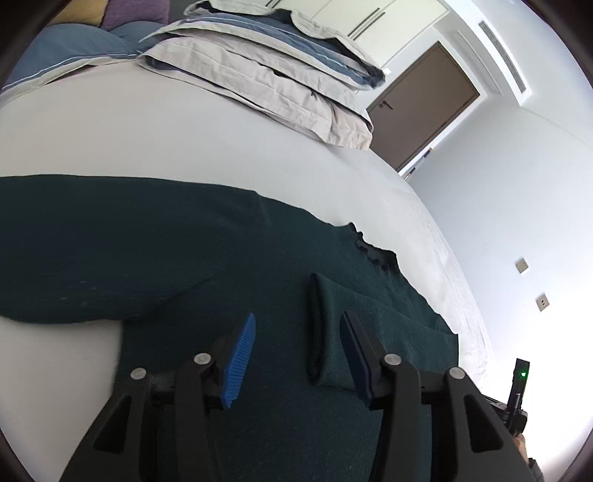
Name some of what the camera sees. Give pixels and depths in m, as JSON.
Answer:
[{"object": "white bed sheet", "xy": [185, 141], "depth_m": 0.234}, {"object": "dark green sweater", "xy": [156, 252], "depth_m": 0.131}, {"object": "brown door", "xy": [423, 108], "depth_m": 1.896}]

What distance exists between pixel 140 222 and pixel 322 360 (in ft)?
0.553

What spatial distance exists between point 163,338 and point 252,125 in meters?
0.408

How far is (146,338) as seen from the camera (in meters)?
0.100

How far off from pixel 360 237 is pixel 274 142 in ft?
0.795

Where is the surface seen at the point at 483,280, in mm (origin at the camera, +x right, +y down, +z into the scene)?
(1328, 181, 1207)

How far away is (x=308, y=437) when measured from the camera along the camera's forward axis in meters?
0.115

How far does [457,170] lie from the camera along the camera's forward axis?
5.761 feet

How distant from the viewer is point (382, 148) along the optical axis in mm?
2337

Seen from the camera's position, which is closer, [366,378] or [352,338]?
[366,378]

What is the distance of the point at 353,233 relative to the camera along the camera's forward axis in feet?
1.026

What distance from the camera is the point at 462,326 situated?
0.464 metres

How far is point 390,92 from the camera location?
73.10 inches

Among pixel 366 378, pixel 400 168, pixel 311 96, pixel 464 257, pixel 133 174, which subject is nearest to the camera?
pixel 366 378

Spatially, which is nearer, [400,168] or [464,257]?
[464,257]

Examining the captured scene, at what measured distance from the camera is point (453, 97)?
66.27 inches

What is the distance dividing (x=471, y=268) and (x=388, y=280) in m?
1.559

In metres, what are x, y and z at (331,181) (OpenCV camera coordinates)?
(0.069, -0.146, 0.431)
